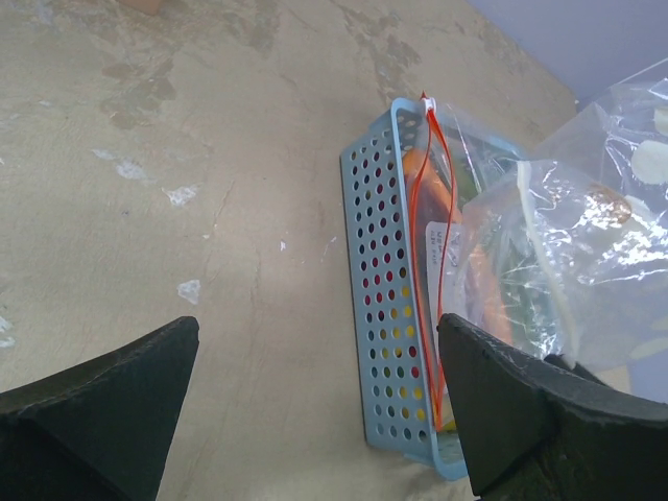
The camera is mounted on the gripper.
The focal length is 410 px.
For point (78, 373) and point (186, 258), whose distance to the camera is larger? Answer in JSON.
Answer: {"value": "point (186, 258)"}
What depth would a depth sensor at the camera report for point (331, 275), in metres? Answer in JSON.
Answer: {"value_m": 0.359}
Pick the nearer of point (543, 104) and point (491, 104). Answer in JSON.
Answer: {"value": "point (491, 104)"}
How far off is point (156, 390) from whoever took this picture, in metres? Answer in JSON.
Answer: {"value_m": 0.112}
